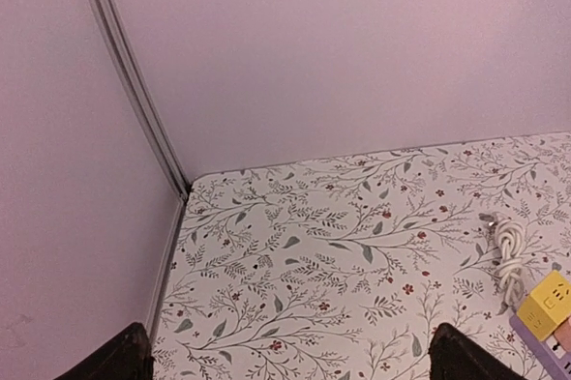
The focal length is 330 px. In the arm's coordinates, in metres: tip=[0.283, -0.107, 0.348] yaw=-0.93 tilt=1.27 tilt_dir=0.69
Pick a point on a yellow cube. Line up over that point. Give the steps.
Yellow cube: pixel (551, 302)
Going straight down, the gripper lands: below the picture
Gap right in the picture ≈ 0.286 m
Gap up in the picture ≈ 0.085 m
Picture right, in the arm's axes = (cos(yaw), sin(yaw)) = (cos(-0.93), sin(-0.93)) = (0.598, -0.802)
Picture up, in the arm's axes = (-sin(yaw), cos(yaw)) = (0.802, 0.598)
Move = gap right · picture right + gap up · picture up = 0.286 · (0.598, -0.802) + 0.085 · (0.802, 0.598) = (0.239, -0.179) m
New position = tip + move = (0.283, -0.107) + (0.239, -0.179) = (0.522, -0.286) m
Length of the move = √(0.239² + (-0.179)²) = 0.299 m
Lined up already (within 0.02 m)? 0.299 ≥ 0.02, so no
